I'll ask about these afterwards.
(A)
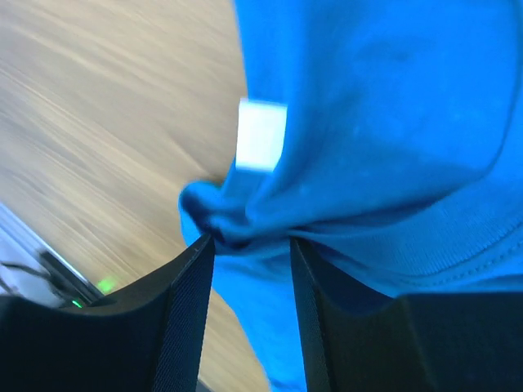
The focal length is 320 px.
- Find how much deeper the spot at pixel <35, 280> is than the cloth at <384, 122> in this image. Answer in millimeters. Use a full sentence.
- The additional distance from the camera to the spot at pixel <35, 280>, beyond the cloth at <384, 122>, is 326 millimeters.
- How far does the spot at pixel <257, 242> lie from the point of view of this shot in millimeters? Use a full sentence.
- The distance between the lens and the spot at pixel <257, 242> is 154 millimeters.
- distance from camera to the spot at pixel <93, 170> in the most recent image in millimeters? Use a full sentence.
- From where the picture was taken, the spot at pixel <93, 170> in the most recent image is about 234 millimeters away.
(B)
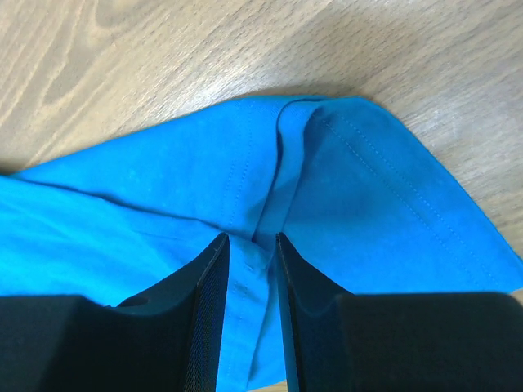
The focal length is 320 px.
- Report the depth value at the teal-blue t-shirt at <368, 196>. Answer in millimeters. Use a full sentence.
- The distance between the lens and the teal-blue t-shirt at <368, 196> is 144 millimeters.
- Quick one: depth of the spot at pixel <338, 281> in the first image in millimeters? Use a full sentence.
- The distance between the lens and the spot at pixel <338, 281> in the first image is 90 millimeters.
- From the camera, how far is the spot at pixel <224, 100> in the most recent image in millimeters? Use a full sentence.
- Relative to the camera, the spot at pixel <224, 100> in the most recent image sits at a depth of 145 millimeters.
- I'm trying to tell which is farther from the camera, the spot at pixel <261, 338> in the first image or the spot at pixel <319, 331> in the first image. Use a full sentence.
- Between the spot at pixel <319, 331> in the first image and the spot at pixel <261, 338> in the first image, the one that lies farther from the camera is the spot at pixel <261, 338> in the first image.
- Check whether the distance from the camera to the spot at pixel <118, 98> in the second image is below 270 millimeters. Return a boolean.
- true
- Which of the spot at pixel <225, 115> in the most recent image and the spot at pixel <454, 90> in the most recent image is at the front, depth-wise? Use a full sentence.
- From the camera's viewpoint, the closer of the spot at pixel <225, 115> in the most recent image and the spot at pixel <454, 90> in the most recent image is the spot at pixel <454, 90> in the most recent image.
